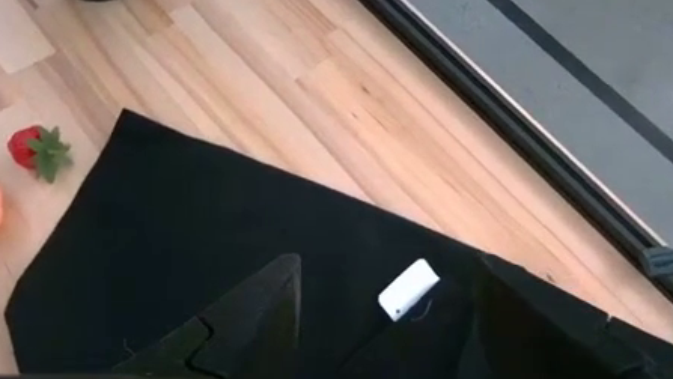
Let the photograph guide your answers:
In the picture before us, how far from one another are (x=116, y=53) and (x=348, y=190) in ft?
0.77

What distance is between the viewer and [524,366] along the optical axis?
3.28 inches

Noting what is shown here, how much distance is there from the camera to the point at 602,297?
387 mm

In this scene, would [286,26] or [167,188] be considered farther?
[286,26]

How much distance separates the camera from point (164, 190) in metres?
0.38

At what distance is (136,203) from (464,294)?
256mm

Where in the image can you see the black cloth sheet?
(234, 269)

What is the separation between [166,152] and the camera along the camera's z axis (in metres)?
0.39

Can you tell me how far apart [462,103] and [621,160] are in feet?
4.17

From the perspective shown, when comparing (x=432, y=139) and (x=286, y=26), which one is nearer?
(x=432, y=139)

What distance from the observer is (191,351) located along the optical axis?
0.209 feet

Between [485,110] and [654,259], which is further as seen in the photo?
[485,110]

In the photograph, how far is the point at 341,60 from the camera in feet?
1.47

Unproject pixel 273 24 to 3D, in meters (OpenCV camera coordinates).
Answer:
(-0.058, -0.153, 0.457)

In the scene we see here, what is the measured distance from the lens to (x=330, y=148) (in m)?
0.41

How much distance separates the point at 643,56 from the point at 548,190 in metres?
1.57

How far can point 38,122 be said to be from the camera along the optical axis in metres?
0.39

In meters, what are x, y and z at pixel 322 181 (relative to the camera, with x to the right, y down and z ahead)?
(-0.011, -0.007, 0.399)
